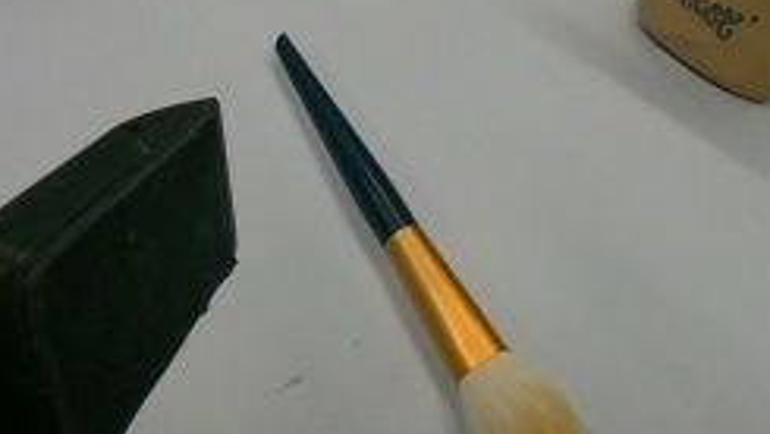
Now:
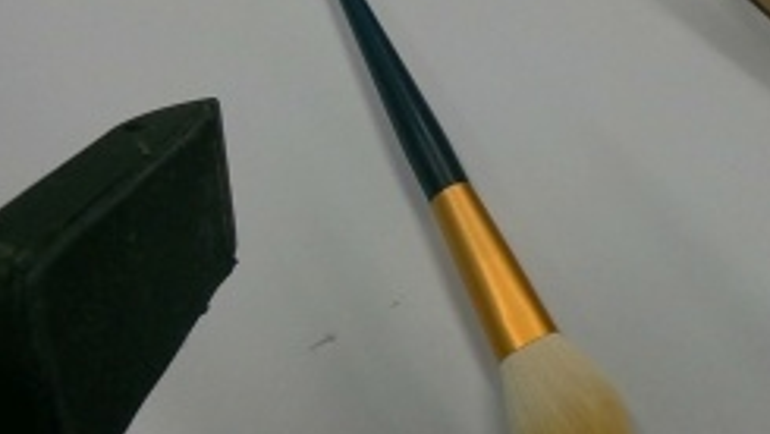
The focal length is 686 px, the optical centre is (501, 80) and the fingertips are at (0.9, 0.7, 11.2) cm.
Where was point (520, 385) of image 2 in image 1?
[476, 400]
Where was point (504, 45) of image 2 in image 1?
[441, 101]
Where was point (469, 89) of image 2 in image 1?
[412, 143]
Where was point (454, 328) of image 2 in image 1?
[413, 360]
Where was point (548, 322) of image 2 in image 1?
[499, 343]
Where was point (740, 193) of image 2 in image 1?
[667, 218]
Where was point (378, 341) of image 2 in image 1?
[342, 377]
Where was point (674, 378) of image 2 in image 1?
[619, 386]
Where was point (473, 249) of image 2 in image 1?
[426, 284]
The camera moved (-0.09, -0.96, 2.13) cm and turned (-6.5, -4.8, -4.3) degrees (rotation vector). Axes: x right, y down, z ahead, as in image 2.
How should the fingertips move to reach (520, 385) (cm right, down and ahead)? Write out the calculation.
In image 1: (476, 400)
Lens distortion: small
Corrected for the turn = (476, 400) rotated by (6.5, 4.8, 4.3) degrees = (513, 309)
Shift in y = 309 - 385 = -76 px
Pixels from centre = 309 - 80 = 229 px
Depth = (focal length * move down - pixels from centre * move ahead) / shift = (686 * (-0.96) - 229 * 2.13) / (-76) = (-658.56 - 487.77) / (-76) = -1146.33 / (-76) = 15.1 cm
Right of the camera = (x - centre x) * depth / focal length = (520 - 501) * 15.1 / 686 = 0.4 cm
Down from the camera = (y - centre y) * depth / focal length = (385 - 80) * 15.1 / 686 = 6.7 cm
From the fingertips = (right, down, depth) - fingertips = (0.4, 6.7, 15.1) - (0.9, 0.7, 11.2) = (-0.5, 6.0, 3.9) cm
Between the fingers? no
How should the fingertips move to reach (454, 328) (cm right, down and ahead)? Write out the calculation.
In image 1: (413, 360)
Lens distortion: small
Corrected for the turn = (413, 360) rotated by (6.5, 4.8, 4.3) degrees = (456, 266)
Shift in y = 266 - 328 = -62 px
Pixels from centre = 266 - 80 = 186 px
Depth = (focal length * move down - pixels from centre * move ahead) / shift = (686 * (-0.96) - 186 * 2.13) / (-62) = (-658.56 - 396.18) / (-62) = -1054.74 / (-62) = 17.0 cm
Right of the camera = (x - centre x) * depth / focal length = (454 - 501) * 17.0 / 686 = -1.2 cm
Down from the camera = (y - centre y) * depth / focal length = (328 - 80) * 17.0 / 686 = 6.1 cm
From the fingertips = (right, down, depth) - fingertips = (-1.2, 6.1, 17.0) - (0.9, 0.7, 11.2) = (-2.1, 5.4, 5.8) cm
Between the fingers? no
